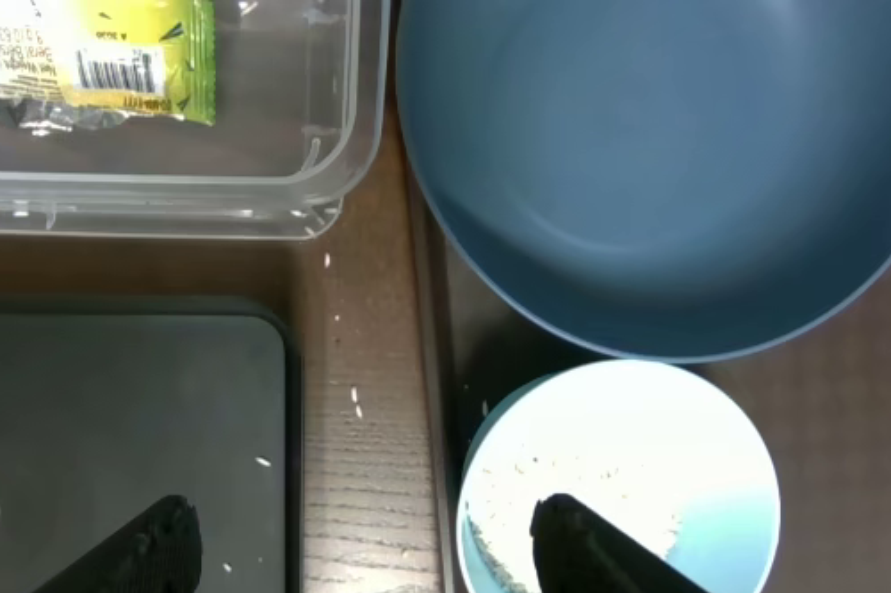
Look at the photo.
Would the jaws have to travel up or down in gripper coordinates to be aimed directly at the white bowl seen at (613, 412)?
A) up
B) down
B
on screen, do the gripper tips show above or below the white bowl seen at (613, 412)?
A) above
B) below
B
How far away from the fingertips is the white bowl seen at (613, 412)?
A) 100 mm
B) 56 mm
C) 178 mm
C
